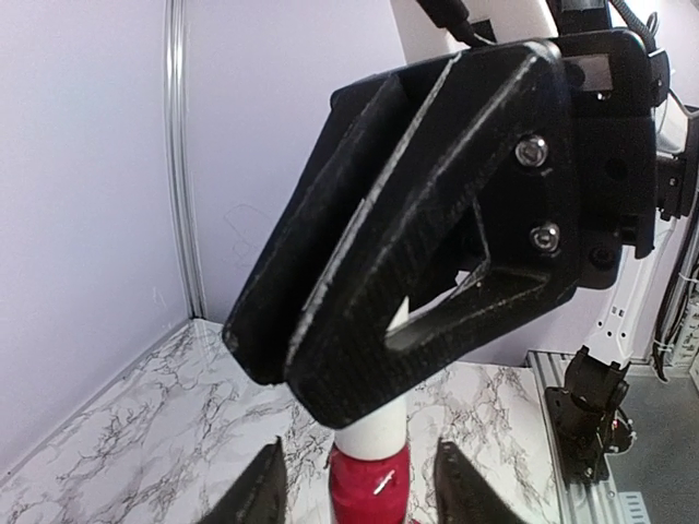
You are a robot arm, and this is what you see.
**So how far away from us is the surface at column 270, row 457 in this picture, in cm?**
9.0 cm.

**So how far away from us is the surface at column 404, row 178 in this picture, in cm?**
6.1 cm.

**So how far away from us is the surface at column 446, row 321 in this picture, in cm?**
7.1 cm.

